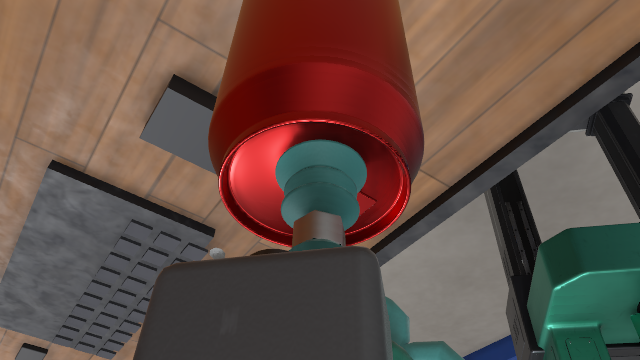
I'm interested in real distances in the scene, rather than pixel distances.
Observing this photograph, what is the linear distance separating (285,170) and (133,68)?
55.7 centimetres

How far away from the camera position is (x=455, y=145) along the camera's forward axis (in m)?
0.690

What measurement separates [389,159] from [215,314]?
0.083 m

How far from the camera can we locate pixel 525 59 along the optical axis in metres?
0.590

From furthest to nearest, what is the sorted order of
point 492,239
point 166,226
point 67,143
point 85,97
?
point 492,239
point 166,226
point 67,143
point 85,97

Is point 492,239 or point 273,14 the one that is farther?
point 492,239

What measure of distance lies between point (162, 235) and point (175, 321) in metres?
0.801

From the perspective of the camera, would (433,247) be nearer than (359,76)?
No

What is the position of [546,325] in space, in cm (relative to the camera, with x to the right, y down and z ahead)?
(39.5, 25.4, 86.7)

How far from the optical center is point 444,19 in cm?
55.9

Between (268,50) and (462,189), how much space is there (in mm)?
627

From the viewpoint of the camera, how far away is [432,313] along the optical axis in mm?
2768

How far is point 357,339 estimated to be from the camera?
5.7 cm

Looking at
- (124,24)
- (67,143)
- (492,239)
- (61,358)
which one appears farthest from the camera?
(492,239)

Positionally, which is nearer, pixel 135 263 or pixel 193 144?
pixel 193 144

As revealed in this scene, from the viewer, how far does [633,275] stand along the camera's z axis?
2.470 feet

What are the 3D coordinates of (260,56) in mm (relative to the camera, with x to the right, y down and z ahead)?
(-16, -34, 138)

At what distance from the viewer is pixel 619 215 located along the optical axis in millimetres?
2133

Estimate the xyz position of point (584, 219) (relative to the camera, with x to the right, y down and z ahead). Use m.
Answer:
(1.149, 0.172, 2.161)

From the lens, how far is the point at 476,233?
2.259 metres

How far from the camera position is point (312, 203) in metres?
0.121

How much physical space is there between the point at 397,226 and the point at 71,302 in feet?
2.219
